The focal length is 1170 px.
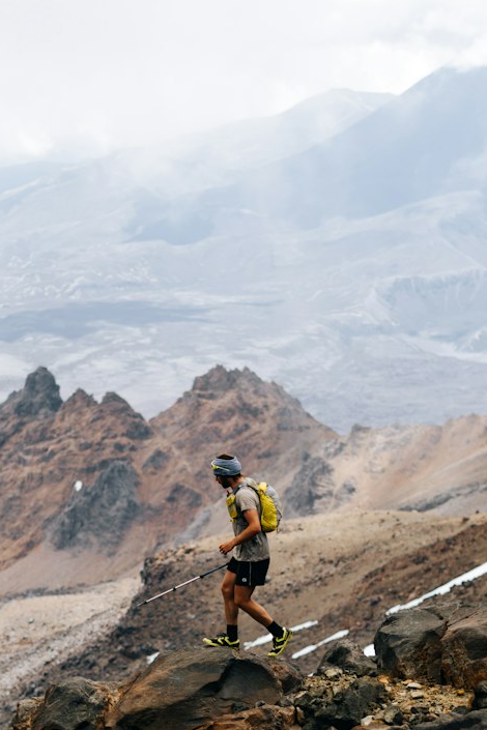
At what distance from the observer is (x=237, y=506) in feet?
48.5

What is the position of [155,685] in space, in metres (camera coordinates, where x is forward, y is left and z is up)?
(14.66, 1.12, -4.12)

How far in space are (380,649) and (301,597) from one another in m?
36.1

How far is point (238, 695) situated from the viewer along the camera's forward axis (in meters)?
14.5

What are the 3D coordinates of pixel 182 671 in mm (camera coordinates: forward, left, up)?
(14773, 781, -3961)

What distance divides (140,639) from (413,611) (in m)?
39.7

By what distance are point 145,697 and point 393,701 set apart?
3.15m

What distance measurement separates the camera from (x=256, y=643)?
42597mm

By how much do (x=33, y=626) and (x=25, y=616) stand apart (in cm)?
469

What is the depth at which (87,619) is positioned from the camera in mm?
68109

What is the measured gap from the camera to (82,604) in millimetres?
75640

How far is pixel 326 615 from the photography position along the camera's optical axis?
45.7 m

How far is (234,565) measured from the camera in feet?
50.2

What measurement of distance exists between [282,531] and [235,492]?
1884 inches

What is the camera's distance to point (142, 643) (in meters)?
53.1

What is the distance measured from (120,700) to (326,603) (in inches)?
1350

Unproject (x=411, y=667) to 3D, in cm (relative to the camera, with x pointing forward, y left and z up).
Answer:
(1469, -216, -388)

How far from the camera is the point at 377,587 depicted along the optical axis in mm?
46067
